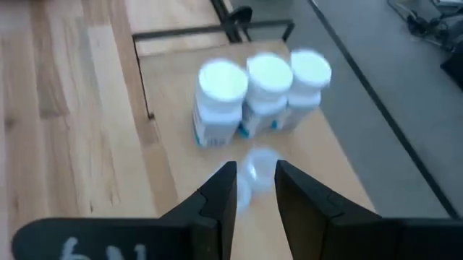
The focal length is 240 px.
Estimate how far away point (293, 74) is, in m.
0.20
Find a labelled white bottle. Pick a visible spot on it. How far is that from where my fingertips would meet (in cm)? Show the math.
Where the fingertips would meet: at (256, 171), depth: about 10.9 cm
Labelled white bottle: at (311, 67), depth: about 21.0 cm
Forward = object depth - fingertip depth = 21.0 - 10.9 = 10.1 cm
Right of the fingertips: about 5.9 cm
Down from the fingertips: about -7.6 cm
Straight-line distance = sqrt(forward^2 + right^2 + down^2) = sqrt(10.1^2 + 5.9^2 + (-7.6)^2) = 13.9 cm
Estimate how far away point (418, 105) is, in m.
1.84
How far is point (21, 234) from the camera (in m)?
0.04
